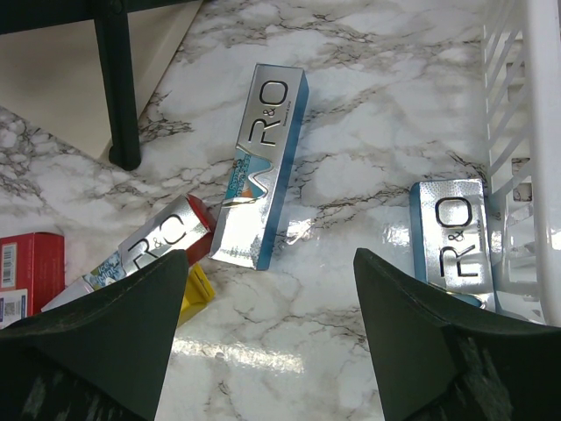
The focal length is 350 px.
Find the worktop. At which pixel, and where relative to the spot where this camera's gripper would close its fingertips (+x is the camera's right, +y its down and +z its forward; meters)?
[368, 105], offset (0.089, -0.123, 0.182)

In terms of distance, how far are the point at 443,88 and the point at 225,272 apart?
0.889ft

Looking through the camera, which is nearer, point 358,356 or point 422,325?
point 422,325

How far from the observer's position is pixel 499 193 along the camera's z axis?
24.8 centimetres

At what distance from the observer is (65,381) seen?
0.217 ft

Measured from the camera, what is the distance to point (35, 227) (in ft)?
1.32

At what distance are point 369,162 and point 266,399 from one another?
0.24 metres

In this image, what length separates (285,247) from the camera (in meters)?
0.33

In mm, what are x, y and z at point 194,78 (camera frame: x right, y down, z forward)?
(-99, -149, 382)

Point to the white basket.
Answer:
[526, 132]

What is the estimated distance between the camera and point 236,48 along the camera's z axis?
1.230 ft

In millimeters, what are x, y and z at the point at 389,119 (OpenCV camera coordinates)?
(101, -88, 325)

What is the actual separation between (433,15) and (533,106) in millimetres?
236

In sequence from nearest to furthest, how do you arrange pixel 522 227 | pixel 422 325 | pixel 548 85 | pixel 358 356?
pixel 422 325
pixel 548 85
pixel 522 227
pixel 358 356

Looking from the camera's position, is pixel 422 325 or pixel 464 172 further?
pixel 464 172

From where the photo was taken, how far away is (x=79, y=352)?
7.1 cm

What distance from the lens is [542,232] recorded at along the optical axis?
0.461ft

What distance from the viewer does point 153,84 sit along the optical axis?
1.246ft

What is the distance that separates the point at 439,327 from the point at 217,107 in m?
0.34
